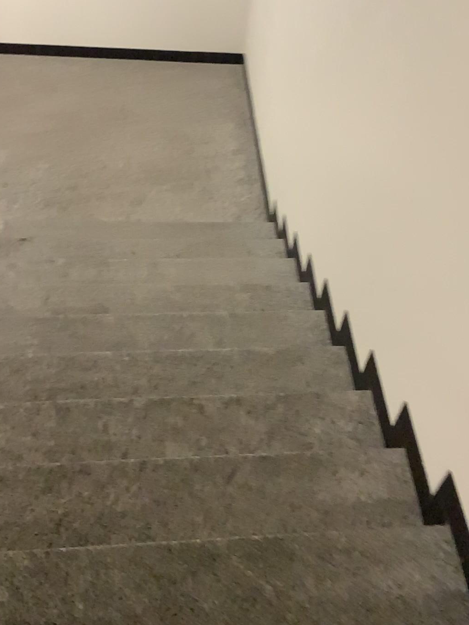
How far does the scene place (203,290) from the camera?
3.34 m

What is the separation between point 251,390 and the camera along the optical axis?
2.61 m

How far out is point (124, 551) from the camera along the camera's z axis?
72.4 inches

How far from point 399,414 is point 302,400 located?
0.39 meters

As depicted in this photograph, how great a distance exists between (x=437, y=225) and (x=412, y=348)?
39cm

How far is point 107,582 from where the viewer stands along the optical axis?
5.75ft

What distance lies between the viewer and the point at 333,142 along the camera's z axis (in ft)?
9.56

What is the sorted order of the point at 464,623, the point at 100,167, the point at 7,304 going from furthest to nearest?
the point at 100,167
the point at 7,304
the point at 464,623

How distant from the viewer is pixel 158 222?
4222 mm

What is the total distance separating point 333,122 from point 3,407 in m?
1.64

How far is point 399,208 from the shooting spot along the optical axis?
7.19ft

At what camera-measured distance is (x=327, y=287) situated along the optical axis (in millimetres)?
3148

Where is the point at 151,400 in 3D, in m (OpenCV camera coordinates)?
(-0.28, 0.30, 2.52)

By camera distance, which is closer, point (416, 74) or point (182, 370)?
point (416, 74)

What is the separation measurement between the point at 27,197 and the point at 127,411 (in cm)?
236

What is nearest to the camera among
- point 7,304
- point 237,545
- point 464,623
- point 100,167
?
point 464,623

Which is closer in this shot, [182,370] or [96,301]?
[182,370]

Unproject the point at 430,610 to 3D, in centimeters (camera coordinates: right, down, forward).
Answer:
(46, 69, 176)

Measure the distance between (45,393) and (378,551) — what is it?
1.24m

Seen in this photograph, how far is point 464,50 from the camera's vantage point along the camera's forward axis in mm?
1726

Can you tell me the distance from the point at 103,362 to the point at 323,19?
1692 mm

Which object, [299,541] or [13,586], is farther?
[299,541]

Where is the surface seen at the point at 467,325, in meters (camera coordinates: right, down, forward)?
(0.56, 0.03, 1.76)
